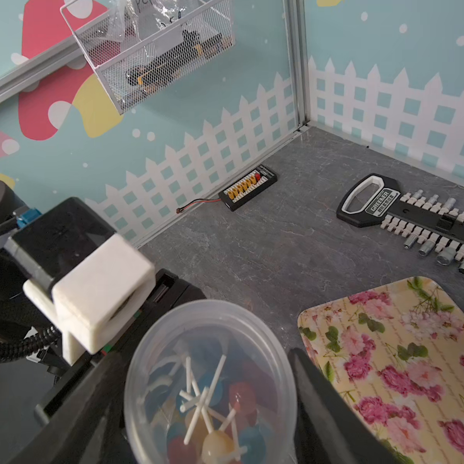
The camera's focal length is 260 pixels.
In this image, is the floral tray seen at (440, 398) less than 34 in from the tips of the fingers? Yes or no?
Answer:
Yes
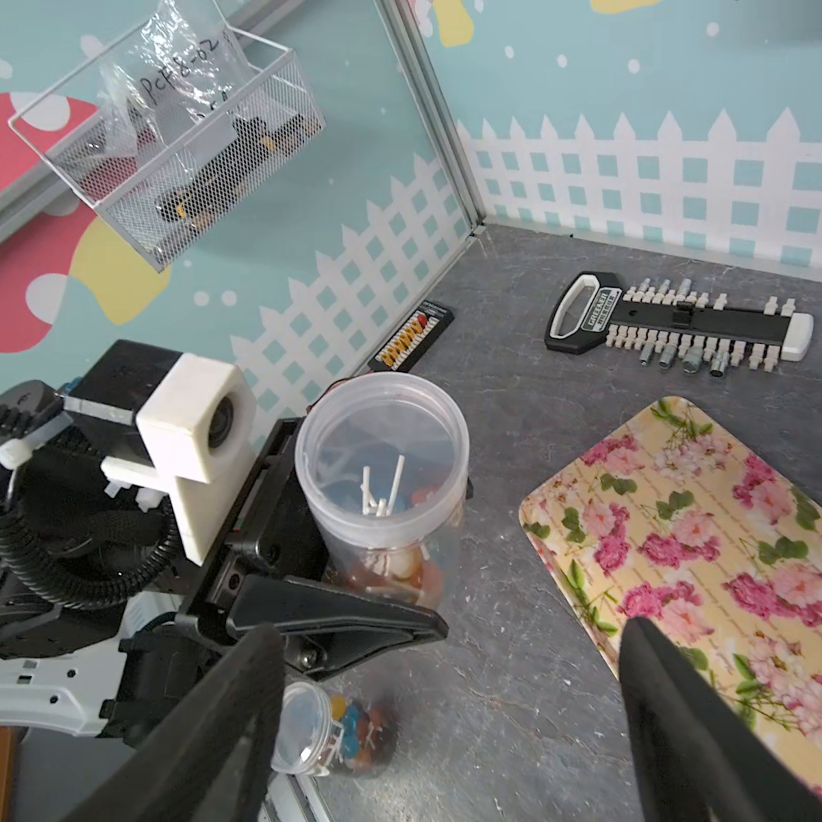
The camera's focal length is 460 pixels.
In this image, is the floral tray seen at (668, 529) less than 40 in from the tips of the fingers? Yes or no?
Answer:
Yes
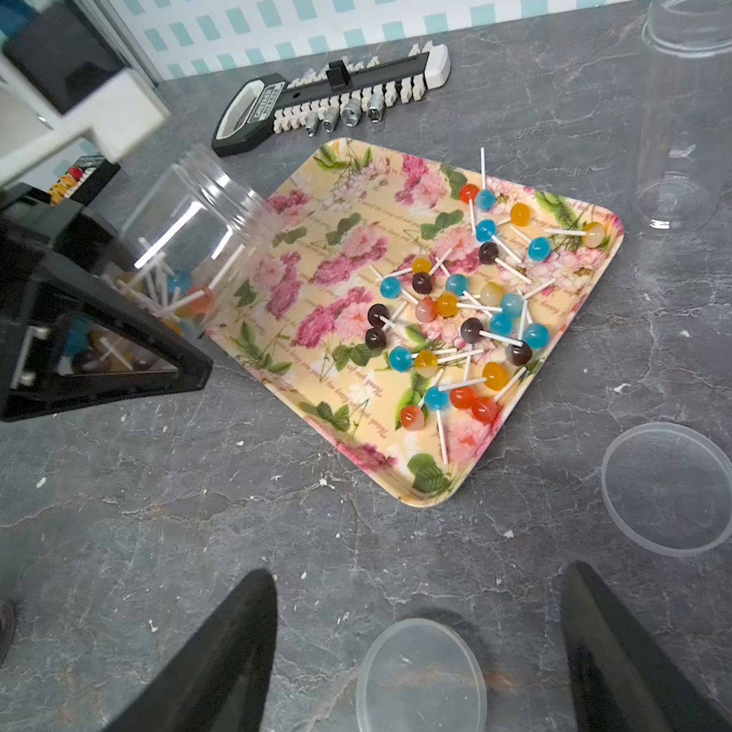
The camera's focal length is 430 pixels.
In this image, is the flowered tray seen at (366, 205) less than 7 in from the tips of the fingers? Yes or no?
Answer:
No
